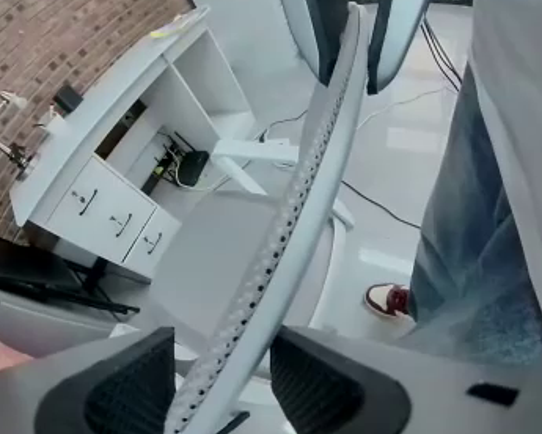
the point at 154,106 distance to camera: 119.0 centimeters
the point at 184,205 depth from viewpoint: 132.7 centimeters
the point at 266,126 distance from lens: 145.3 centimeters
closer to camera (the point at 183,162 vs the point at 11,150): The point at 11,150
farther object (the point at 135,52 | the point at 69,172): The point at 135,52
